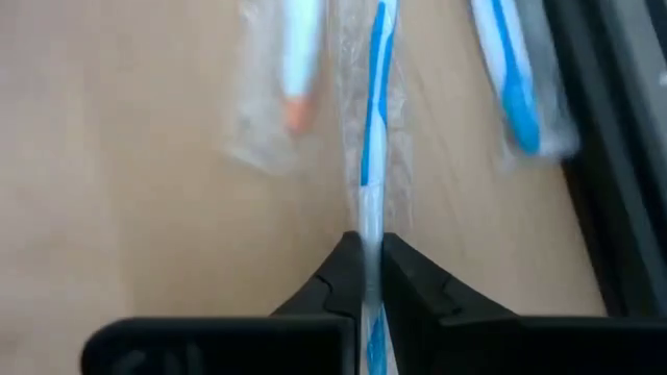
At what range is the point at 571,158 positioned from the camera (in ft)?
0.376

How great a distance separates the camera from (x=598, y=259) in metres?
0.115

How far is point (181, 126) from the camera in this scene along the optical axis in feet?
0.377

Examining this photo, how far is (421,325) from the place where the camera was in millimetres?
64

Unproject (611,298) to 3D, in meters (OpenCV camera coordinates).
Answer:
(0.094, 0.038, 0.113)

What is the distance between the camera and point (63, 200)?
110 millimetres

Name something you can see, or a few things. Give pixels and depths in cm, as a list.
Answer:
- blue-and-white toothbrush (376, 94): 11.4 cm

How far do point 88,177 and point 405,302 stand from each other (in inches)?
4.27

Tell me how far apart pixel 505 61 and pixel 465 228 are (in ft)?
0.195

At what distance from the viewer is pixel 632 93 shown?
11.1cm

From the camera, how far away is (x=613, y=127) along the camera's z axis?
0.359 ft

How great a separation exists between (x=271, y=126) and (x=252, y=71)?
0.069 feet

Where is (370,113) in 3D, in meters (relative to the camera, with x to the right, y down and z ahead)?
(0.012, -0.026, 0.115)

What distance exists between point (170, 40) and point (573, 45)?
13.8 cm

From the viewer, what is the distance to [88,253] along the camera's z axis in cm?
10.8
